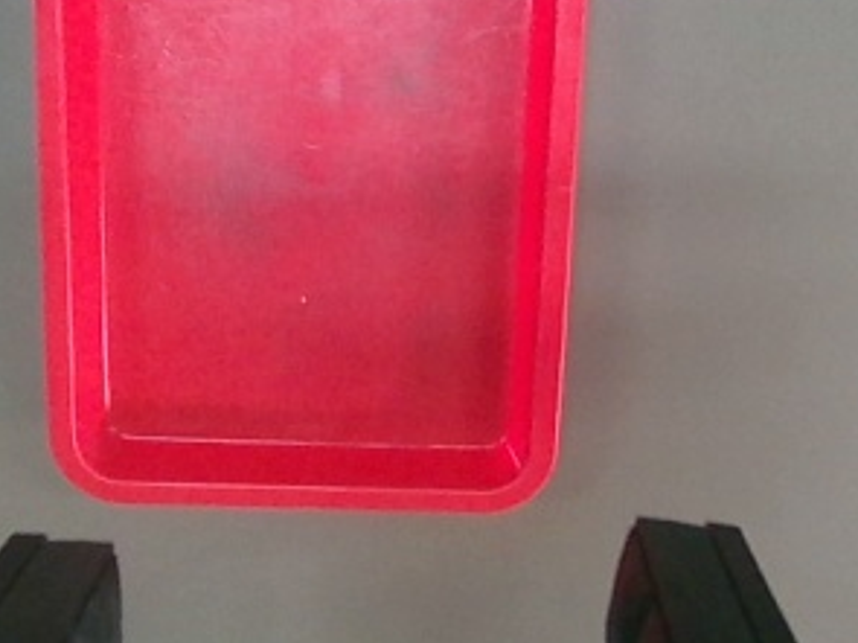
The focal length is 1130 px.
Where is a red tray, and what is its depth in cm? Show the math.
Location: (312, 56)
Edge pixels: (43, 171), (572, 186)
Size in pixels = √((572 − 43)² + (186 − 171)²) = 529 px
Physical size ≈ 26.2 cm
Distance = focal length × physical size ÷ size in pixels = 1130 × 26.2 ÷ 529 = 56.0 cm
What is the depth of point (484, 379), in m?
0.606
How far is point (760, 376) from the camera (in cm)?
61.3
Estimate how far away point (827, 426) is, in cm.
62.0
